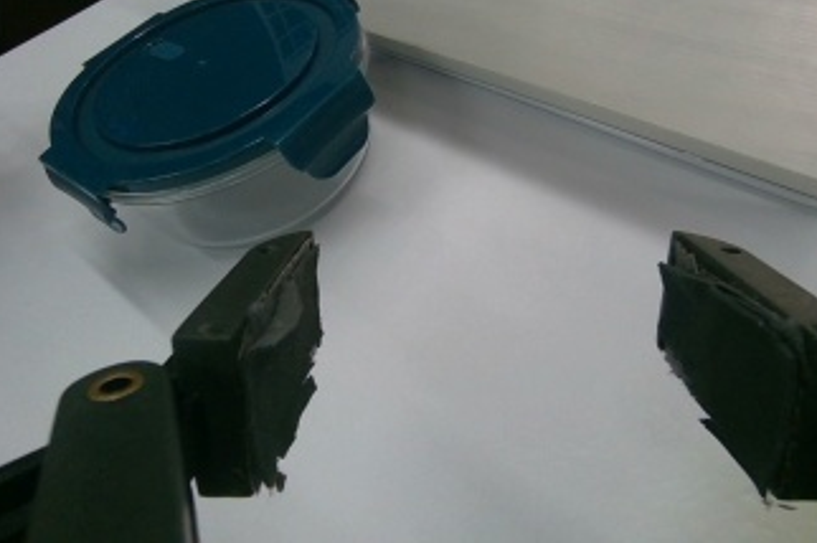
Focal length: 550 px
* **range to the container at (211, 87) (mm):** 238
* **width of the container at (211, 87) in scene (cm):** 14.2
